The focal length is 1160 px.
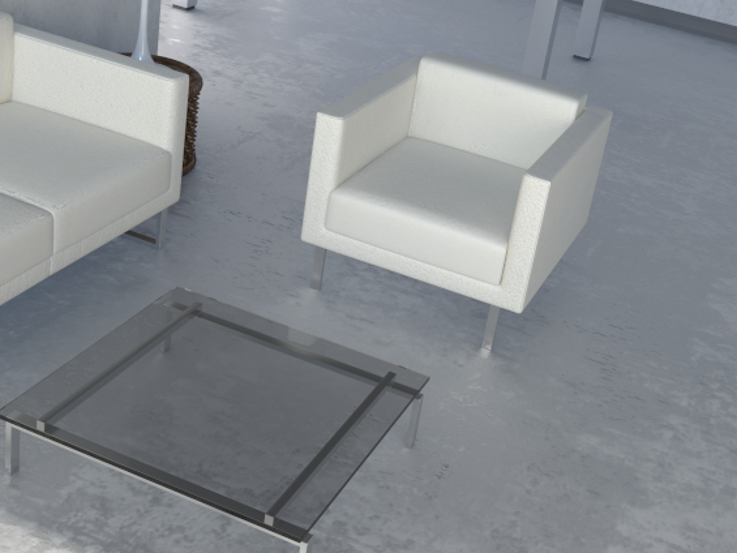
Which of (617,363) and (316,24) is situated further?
(316,24)

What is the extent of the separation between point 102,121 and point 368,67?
2357 millimetres

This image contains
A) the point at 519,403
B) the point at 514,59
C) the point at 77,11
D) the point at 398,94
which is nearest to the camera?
the point at 519,403

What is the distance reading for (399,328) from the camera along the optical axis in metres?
3.60

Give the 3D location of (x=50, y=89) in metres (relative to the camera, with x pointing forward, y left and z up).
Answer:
(3.75, 1.02, 0.60)

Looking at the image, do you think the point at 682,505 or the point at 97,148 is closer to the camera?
the point at 682,505

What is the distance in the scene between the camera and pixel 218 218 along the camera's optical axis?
4.09 m

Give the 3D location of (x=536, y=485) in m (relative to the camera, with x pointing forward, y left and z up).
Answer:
(3.00, -0.43, -0.54)

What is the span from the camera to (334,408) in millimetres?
2844

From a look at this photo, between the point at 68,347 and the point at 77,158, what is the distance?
0.58m

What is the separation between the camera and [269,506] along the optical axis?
2.50m

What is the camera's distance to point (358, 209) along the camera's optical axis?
353 cm

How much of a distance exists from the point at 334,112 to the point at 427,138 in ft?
2.00

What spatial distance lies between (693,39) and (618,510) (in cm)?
509

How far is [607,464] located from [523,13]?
15.5 ft

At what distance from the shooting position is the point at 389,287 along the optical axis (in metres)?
3.82

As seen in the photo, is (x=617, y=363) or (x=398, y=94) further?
(x=398, y=94)

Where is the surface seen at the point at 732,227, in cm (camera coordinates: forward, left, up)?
(467, -149, 20)

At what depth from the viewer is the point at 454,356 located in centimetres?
350

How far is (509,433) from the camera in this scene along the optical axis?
3.18 meters

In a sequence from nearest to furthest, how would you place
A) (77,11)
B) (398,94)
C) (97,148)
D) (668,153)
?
1. (97,148)
2. (398,94)
3. (77,11)
4. (668,153)

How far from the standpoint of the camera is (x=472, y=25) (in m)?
6.84

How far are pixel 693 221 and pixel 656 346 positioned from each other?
3.71ft
